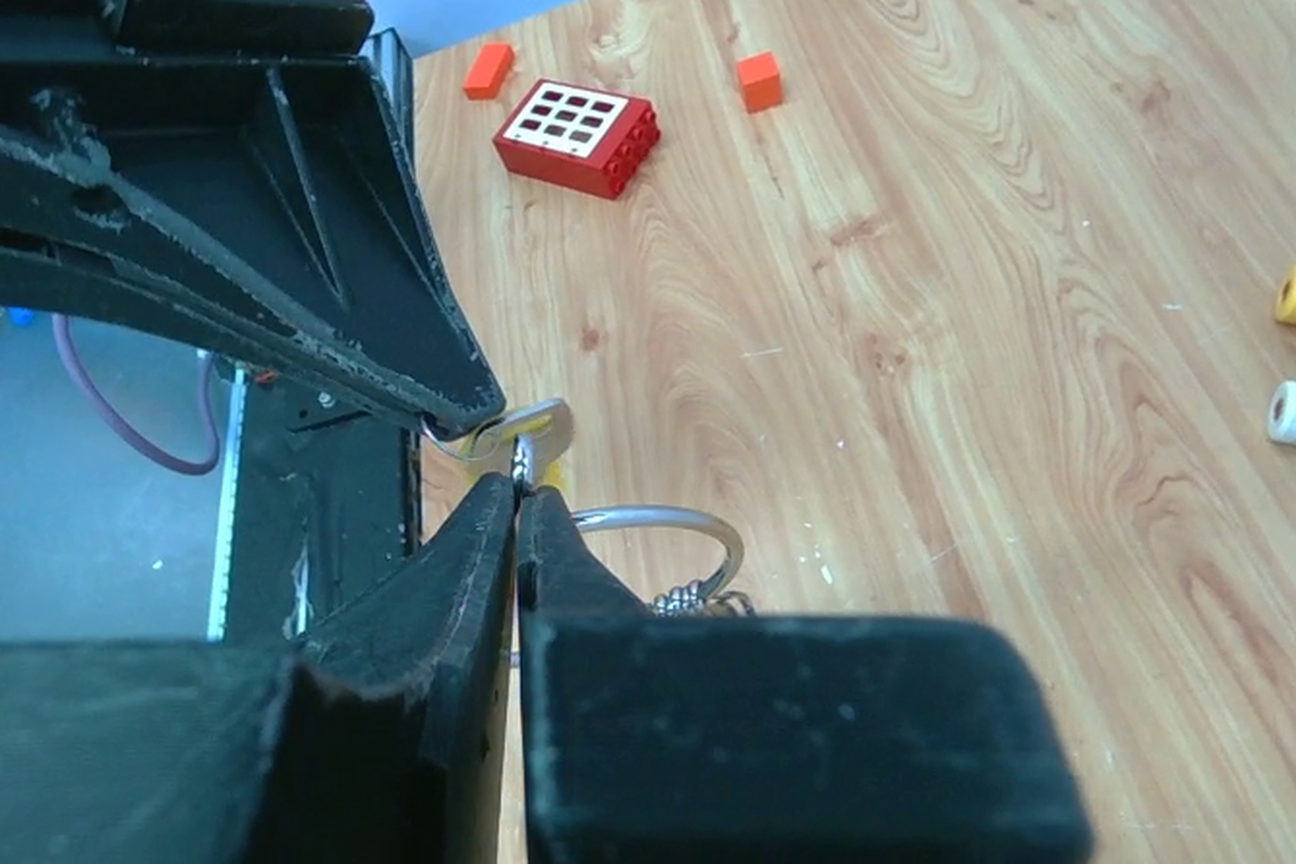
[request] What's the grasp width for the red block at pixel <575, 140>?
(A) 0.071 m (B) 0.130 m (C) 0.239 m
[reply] A
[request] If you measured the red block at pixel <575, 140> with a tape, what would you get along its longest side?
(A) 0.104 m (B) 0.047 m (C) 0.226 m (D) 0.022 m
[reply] A
